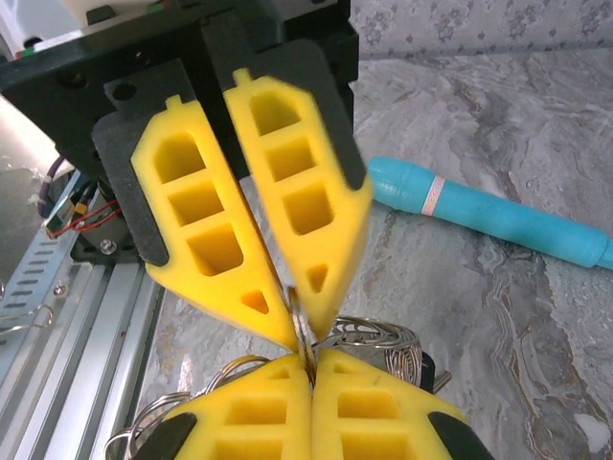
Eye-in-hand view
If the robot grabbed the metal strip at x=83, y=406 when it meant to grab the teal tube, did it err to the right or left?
Left
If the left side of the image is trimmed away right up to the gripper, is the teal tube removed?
No
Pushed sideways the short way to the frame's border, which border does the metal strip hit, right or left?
Left
